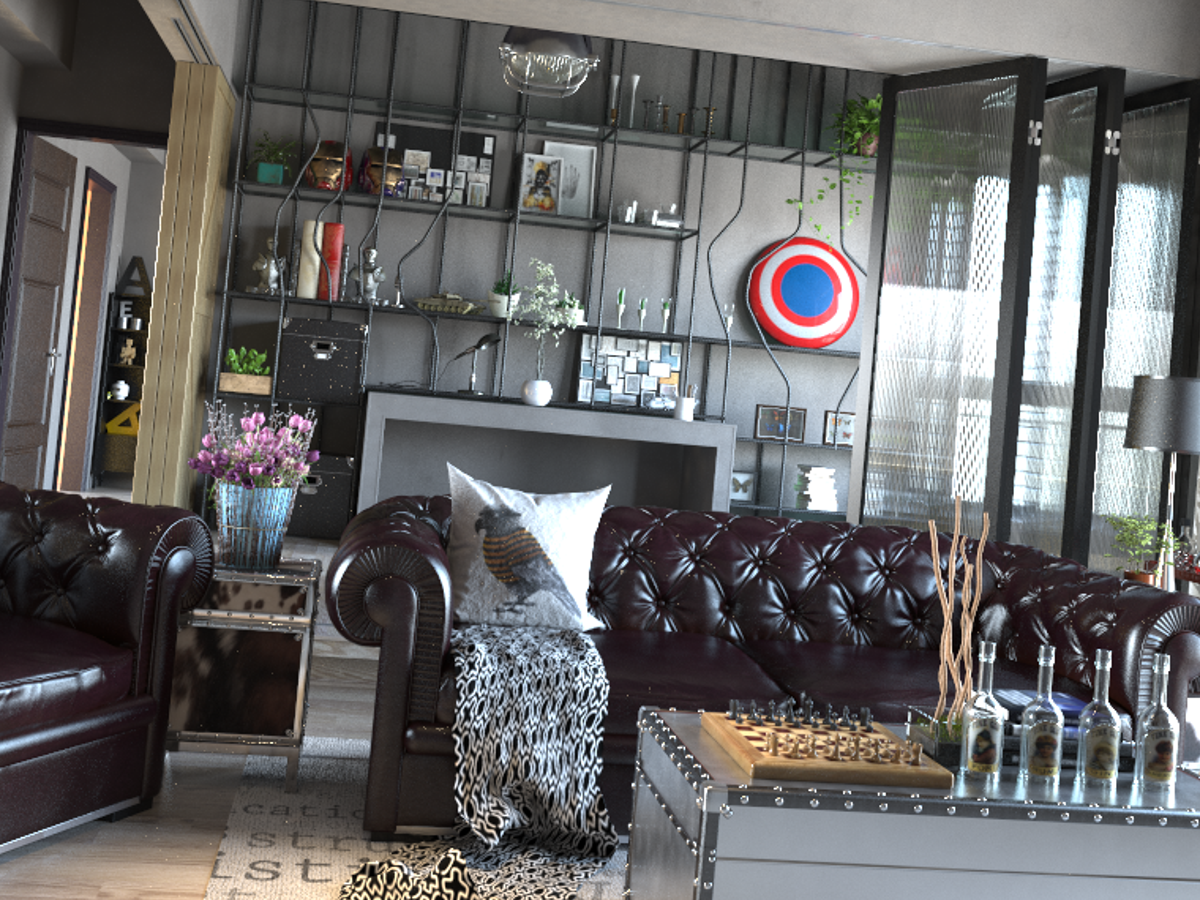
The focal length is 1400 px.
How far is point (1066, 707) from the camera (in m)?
3.254
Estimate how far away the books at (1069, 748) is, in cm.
325.4
